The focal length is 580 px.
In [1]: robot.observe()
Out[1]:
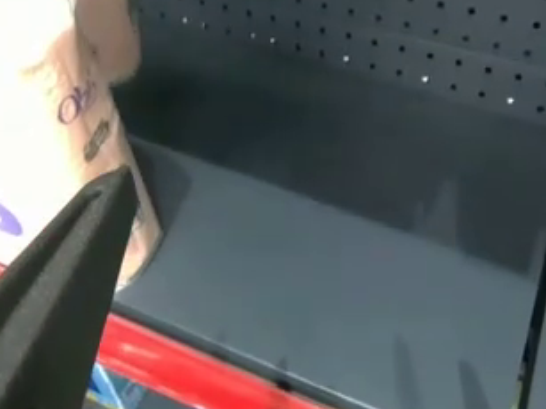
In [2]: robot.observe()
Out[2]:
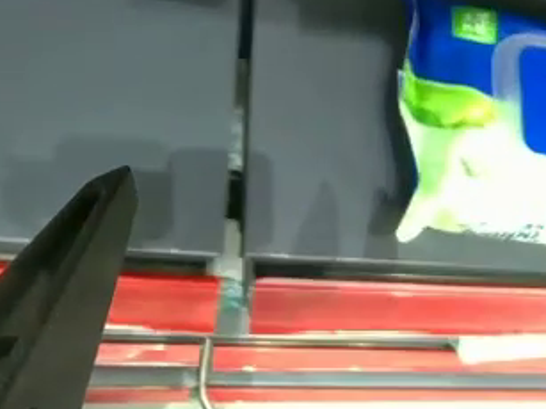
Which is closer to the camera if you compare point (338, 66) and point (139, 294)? point (139, 294)
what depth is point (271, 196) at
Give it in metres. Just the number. 0.279
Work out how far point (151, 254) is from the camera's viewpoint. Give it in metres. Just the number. 0.263
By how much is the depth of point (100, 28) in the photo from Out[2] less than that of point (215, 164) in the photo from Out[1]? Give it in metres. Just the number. 0.173
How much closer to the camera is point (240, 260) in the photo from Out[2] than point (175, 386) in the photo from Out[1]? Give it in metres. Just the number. 0.096
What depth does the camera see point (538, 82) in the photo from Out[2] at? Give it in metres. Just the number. 0.261
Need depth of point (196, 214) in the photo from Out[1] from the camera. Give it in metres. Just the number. 0.431
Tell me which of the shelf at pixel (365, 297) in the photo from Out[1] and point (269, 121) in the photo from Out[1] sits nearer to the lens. shelf at pixel (365, 297) in the photo from Out[1]
